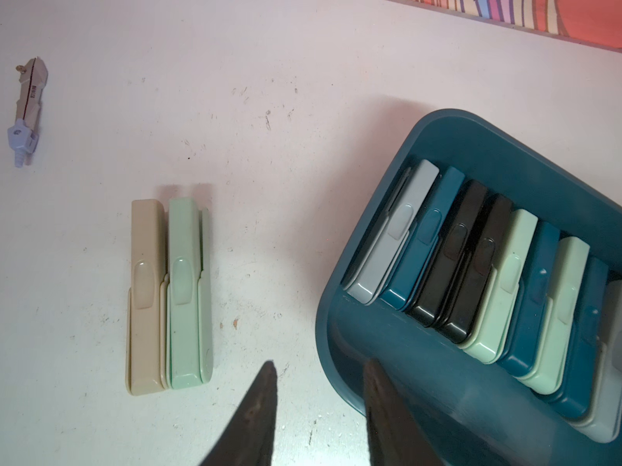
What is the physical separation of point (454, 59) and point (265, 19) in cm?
25.1

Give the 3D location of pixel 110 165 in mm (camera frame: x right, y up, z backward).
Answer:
(-196, 62, -258)

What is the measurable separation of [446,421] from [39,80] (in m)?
0.50

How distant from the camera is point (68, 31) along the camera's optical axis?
288 millimetres

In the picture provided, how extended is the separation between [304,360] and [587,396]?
9.55 inches

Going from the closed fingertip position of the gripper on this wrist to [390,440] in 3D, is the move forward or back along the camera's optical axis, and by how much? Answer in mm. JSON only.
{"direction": "back", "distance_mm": 31}

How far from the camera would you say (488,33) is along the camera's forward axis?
36.1 centimetres

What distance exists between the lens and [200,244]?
0.753ft

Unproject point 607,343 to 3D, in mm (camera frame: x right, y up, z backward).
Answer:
(272, -95, -234)

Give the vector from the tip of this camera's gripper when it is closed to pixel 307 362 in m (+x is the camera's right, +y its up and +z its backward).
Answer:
(-0.005, -0.059, -0.139)

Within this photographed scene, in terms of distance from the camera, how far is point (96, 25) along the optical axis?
294 mm

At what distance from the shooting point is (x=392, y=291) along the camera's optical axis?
0.23 m

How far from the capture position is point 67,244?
236mm

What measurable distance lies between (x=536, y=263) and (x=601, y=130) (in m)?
0.25

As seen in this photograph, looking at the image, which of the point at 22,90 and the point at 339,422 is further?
the point at 22,90

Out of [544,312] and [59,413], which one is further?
[544,312]

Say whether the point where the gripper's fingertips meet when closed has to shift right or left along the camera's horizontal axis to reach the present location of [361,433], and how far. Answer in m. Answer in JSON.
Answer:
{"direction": "right", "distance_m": 0.042}

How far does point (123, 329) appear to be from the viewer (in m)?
0.23

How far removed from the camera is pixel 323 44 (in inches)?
12.71

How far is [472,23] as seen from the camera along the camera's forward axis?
0.36m

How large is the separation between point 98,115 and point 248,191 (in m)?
0.17

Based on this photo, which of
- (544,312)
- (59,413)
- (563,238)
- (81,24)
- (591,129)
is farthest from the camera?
(591,129)

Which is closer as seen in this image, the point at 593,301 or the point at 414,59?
the point at 593,301

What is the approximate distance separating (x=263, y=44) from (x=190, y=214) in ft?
0.73

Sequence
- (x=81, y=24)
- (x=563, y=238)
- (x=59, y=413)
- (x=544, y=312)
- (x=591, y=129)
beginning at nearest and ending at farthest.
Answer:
(x=59, y=413) → (x=544, y=312) → (x=563, y=238) → (x=81, y=24) → (x=591, y=129)

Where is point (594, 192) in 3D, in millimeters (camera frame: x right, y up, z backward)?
(260, 35, -233)

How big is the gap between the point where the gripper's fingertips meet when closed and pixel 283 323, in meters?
0.15
